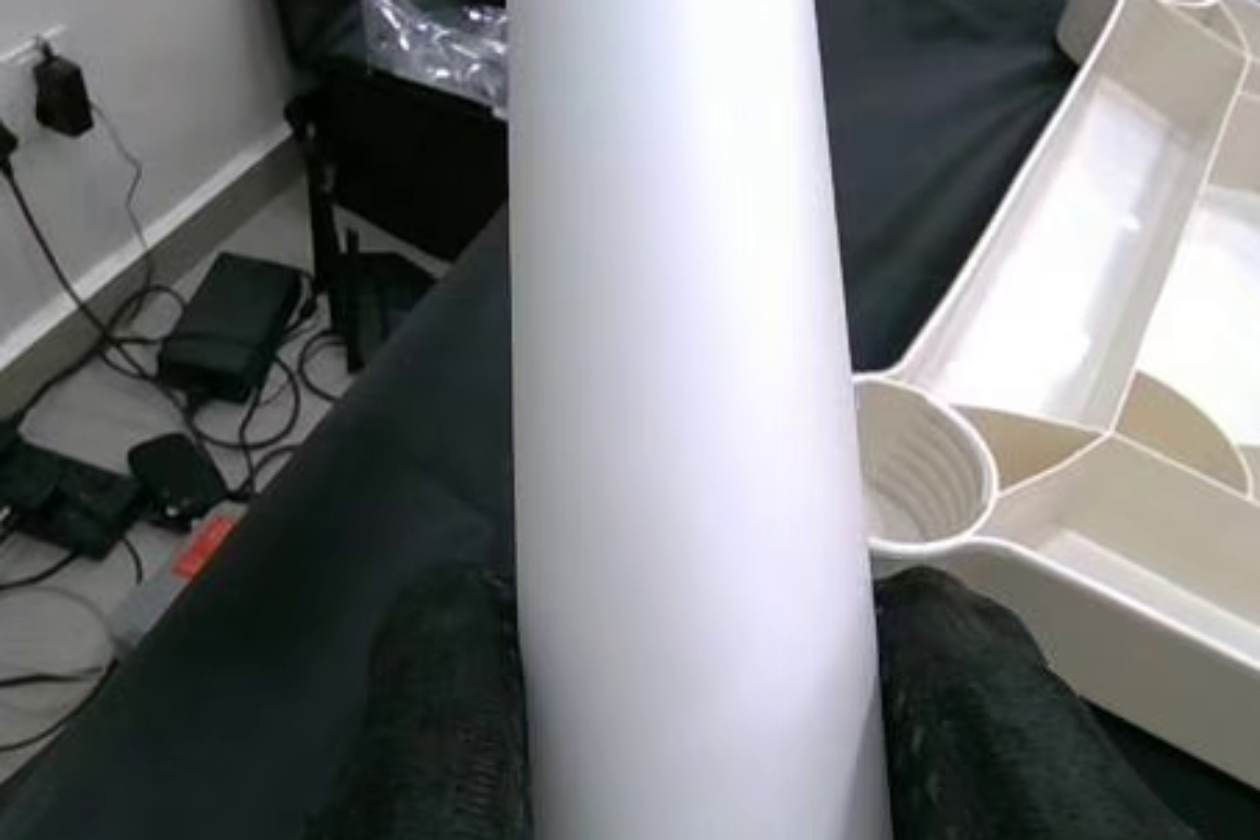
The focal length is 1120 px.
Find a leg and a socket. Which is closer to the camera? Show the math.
Leg: pixel (688, 560), depth ≈ 8.0 cm
Socket: pixel (924, 463), depth ≈ 24.9 cm
Comparison: 8.0 < 24.9
Closer to the camera: leg
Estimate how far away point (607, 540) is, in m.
0.081
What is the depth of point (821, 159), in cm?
9.7
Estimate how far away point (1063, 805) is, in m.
0.062
